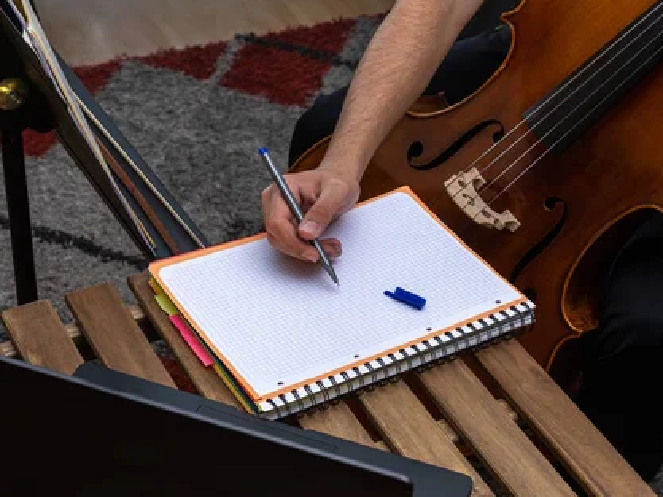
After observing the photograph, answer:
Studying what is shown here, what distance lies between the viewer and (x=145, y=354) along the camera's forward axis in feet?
3.44

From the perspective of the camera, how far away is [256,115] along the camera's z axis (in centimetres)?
247

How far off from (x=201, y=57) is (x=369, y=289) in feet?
5.43

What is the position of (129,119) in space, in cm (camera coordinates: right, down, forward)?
(-43, -28, 242)

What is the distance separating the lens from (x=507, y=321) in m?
1.07

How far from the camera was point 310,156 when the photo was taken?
4.96 ft

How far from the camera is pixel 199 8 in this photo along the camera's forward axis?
285 cm

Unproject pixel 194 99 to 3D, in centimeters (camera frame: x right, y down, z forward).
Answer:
(-30, -33, 250)

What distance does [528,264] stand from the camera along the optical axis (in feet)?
4.60

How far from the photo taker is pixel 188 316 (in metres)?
1.06

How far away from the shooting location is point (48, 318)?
108cm

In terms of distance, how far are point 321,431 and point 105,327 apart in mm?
246

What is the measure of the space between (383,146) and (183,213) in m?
0.33

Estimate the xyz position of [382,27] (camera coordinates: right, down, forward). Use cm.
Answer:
(7, -30, 151)

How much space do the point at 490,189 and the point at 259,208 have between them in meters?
0.86

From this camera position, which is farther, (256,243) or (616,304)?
(616,304)

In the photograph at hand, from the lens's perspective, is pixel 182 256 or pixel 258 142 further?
pixel 258 142

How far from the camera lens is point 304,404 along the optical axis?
3.23 ft

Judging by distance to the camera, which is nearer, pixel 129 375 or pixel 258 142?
pixel 129 375

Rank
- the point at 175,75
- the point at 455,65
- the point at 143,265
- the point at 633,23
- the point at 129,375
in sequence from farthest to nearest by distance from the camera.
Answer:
1. the point at 175,75
2. the point at 143,265
3. the point at 455,65
4. the point at 633,23
5. the point at 129,375

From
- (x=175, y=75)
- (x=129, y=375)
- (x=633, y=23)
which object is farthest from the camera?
(x=175, y=75)

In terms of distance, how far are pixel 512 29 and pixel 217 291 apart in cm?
63

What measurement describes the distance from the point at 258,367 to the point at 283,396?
40mm
